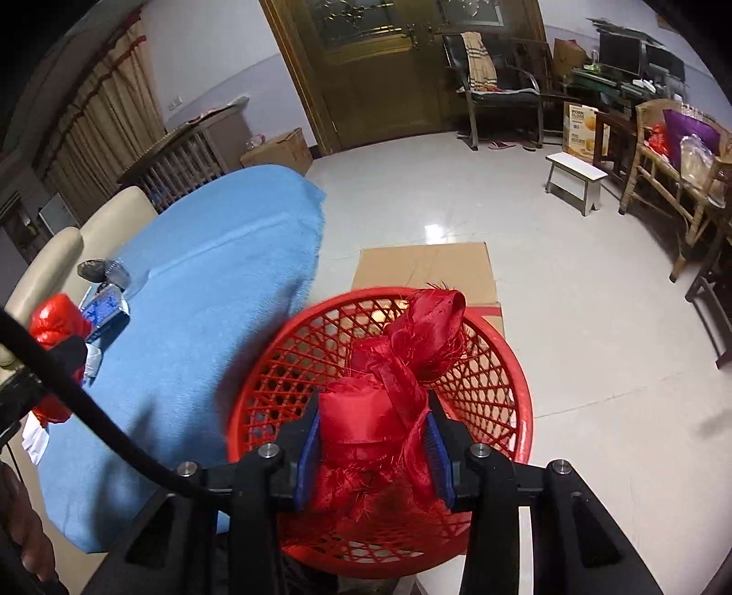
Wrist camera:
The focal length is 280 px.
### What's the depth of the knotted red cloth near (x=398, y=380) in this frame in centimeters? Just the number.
10

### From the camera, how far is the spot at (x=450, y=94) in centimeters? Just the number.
175

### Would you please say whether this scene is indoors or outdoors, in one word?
Indoors

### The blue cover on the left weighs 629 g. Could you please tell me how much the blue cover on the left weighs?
It weighs 629 g.

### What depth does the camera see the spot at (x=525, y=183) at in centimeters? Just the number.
128

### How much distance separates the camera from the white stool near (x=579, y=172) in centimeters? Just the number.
91

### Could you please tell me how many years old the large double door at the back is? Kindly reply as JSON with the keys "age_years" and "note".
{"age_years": null, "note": "The door's age can't be told from the photo."}

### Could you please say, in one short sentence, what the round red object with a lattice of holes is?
It is a red plastic basket.

